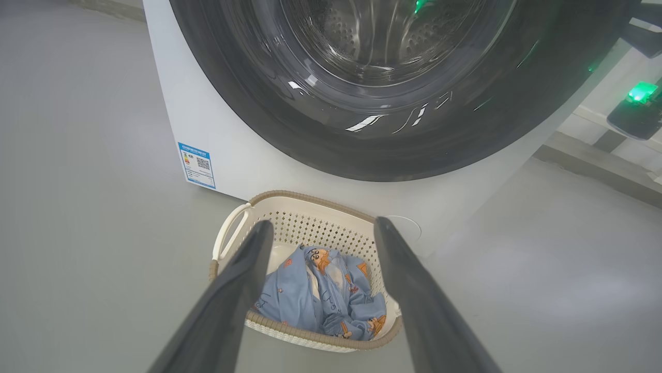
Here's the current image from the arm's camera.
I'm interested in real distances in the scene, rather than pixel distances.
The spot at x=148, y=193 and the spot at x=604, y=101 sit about 162.9 centimetres from each other.
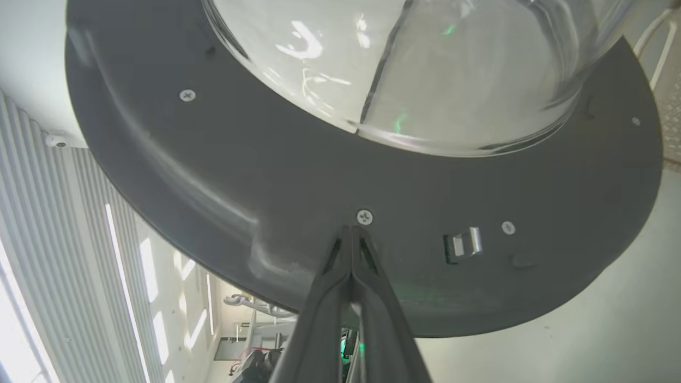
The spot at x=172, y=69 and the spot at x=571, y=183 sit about 20.6 centimetres from each other.
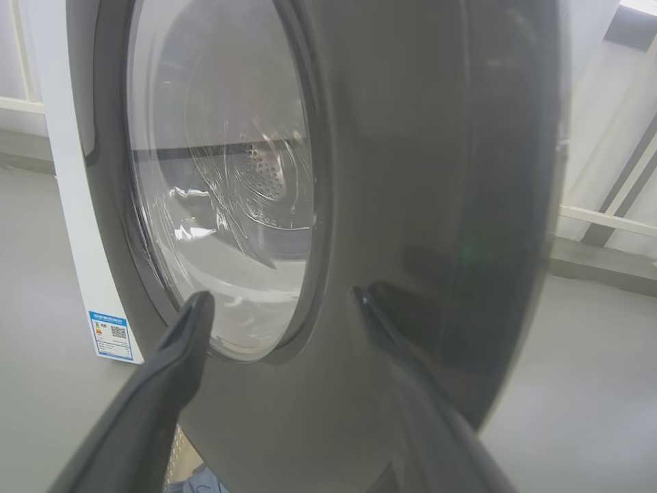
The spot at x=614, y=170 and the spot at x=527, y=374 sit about 88.7 centimetres from each other.
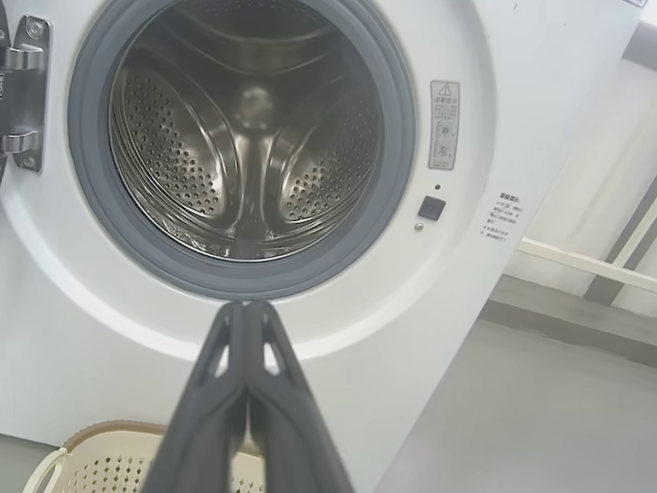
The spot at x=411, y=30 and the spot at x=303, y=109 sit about 11.8 centimetres from each other.
